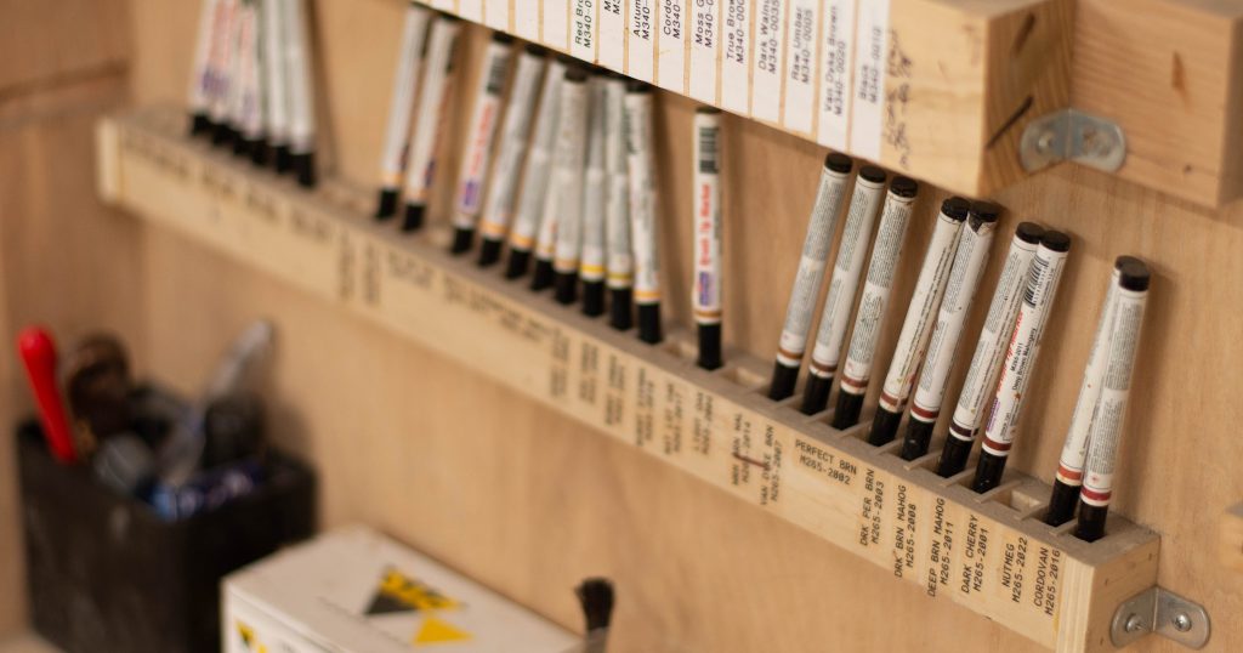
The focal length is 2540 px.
I'm trying to figure out how much farther back the spot at (107, 296) is than the silver marker barrel located at (1112, 401). Any idea? I need it in feet. Number only.

1.8

What's the distance to the red handled tool from the camera position? I need it in feet. Number only.

5.3

Is the spot at (94, 149) located more distant from the camera compared to the spot at (734, 6)?

yes

Tell me the distance from the camera to the metal l bracket located at (1072, 141). I need it in feet. Number only.

3.7

Less than 2.6 ft from the camera: is that where the spot at (1146, 535) is?

no

